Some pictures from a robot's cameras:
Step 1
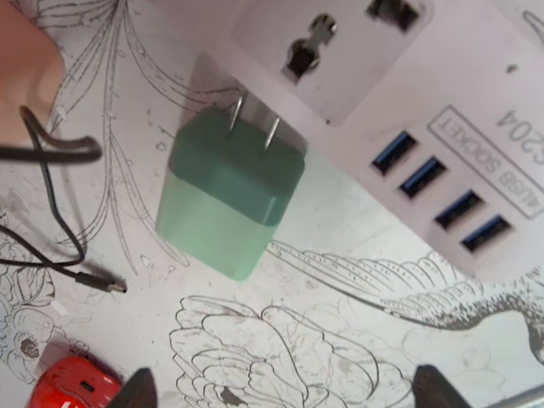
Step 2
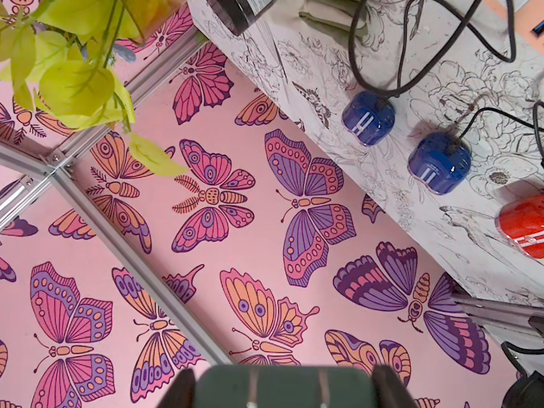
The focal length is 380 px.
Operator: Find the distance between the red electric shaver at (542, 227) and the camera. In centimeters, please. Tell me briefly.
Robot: Close to 32.1cm.
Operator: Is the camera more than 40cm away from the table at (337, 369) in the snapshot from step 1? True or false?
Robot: false
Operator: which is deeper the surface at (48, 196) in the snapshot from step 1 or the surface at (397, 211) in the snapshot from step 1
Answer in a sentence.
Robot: The surface at (48, 196) in the snapshot from step 1 is further away.
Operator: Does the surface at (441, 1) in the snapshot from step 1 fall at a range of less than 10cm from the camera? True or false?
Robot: true
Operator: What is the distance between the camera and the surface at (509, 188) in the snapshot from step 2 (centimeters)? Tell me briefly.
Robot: Maybe 36.7cm.
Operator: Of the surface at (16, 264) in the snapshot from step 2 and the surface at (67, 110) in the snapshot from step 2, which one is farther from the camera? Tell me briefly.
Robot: the surface at (16, 264) in the snapshot from step 2
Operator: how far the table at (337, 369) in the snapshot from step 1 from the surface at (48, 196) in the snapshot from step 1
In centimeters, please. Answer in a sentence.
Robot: It comes to 16.2cm.
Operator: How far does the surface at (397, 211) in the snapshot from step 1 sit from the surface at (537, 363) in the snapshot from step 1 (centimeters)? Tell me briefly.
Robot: Around 10.3cm, point to point.
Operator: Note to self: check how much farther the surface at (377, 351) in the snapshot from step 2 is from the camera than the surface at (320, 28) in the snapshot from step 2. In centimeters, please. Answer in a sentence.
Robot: I'd say 37.2cm.
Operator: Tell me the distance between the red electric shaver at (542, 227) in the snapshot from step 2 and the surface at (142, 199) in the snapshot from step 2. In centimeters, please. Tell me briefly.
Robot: Straight line: 68.0cm.
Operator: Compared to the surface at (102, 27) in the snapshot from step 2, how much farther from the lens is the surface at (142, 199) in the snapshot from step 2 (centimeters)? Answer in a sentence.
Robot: I'd say 51.1cm.
